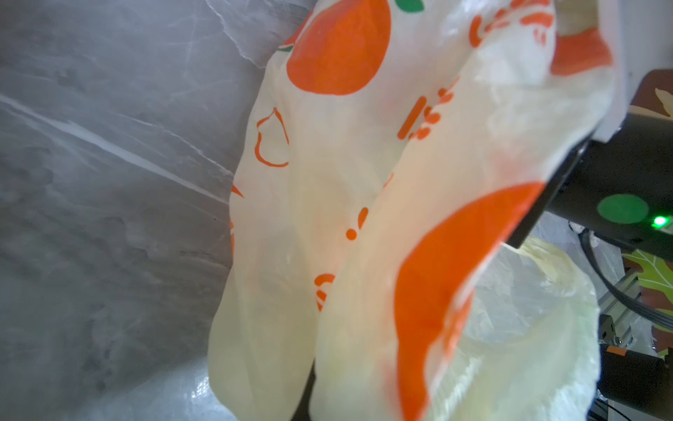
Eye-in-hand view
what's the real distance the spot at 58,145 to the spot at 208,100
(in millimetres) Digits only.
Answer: 72
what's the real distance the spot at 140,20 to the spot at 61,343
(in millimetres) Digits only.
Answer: 159
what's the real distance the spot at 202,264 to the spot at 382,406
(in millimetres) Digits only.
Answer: 120
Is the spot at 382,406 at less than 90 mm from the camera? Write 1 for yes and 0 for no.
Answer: 1
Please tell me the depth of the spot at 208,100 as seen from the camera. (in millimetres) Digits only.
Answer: 144
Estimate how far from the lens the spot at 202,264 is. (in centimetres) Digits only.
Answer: 13.4
